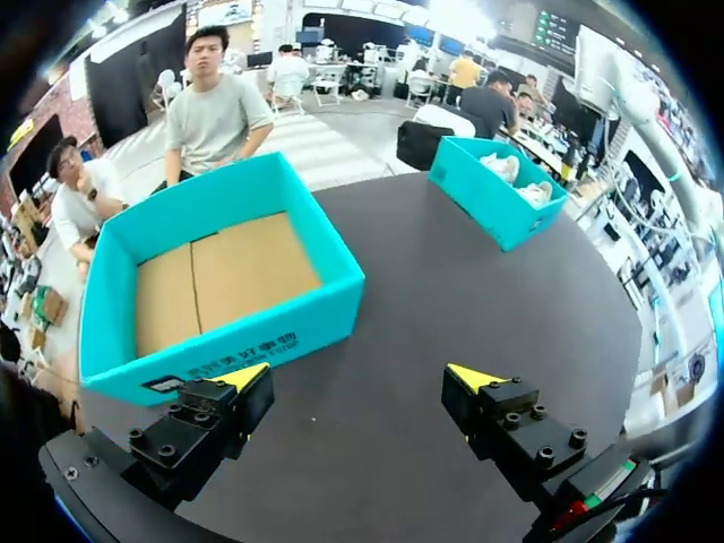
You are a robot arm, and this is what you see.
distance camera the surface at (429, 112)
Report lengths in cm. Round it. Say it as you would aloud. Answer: one hundred thirty centimetres
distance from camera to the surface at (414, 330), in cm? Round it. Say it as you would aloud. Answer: thirty-six centimetres
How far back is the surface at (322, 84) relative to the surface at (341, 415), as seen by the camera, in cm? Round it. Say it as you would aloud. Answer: three hundred thirty-one centimetres
